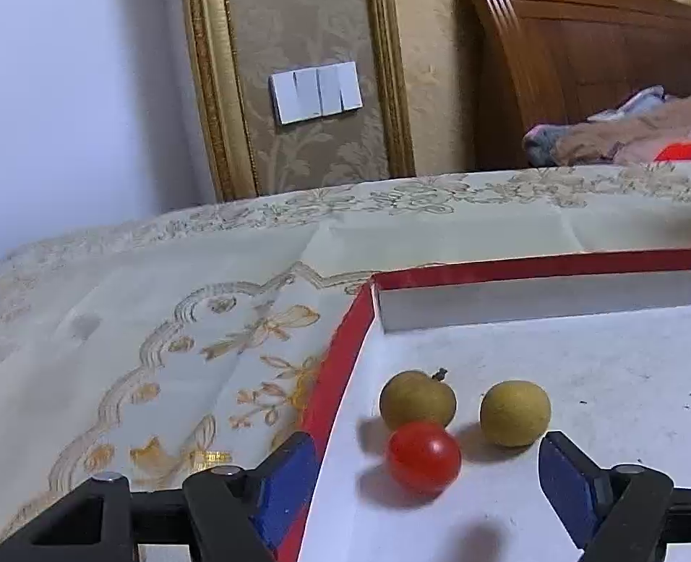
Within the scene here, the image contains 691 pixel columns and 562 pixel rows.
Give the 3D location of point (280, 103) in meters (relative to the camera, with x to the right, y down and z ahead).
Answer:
(-0.117, -0.301, 0.886)

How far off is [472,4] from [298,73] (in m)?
0.503

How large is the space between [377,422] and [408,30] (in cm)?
101.1

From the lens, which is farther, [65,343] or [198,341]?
[65,343]

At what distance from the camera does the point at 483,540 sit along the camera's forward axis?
0.160 meters

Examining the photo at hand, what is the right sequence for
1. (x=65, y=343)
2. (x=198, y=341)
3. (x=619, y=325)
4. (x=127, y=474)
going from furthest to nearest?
(x=65, y=343) → (x=198, y=341) → (x=619, y=325) → (x=127, y=474)

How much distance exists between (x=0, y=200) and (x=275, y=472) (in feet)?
2.758

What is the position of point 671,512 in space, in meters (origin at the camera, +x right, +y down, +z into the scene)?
(0.058, 0.042, 0.079)

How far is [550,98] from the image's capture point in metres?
1.149

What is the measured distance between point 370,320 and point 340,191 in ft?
1.128

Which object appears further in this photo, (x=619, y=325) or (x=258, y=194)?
(x=258, y=194)

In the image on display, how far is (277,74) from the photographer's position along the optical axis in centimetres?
87.4

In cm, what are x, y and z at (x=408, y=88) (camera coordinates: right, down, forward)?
(12.3, -40.4, 108.2)

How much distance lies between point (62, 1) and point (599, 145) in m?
1.025

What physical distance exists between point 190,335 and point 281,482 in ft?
0.788

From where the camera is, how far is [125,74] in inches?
32.03

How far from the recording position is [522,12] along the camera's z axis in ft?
3.652

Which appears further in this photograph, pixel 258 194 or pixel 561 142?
pixel 561 142

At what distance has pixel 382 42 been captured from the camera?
96.6 cm

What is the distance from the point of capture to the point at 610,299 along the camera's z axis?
265 mm

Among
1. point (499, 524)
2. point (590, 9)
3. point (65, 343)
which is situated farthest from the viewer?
point (590, 9)

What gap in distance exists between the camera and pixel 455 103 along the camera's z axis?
1.154 meters

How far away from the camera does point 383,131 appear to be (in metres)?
1.026
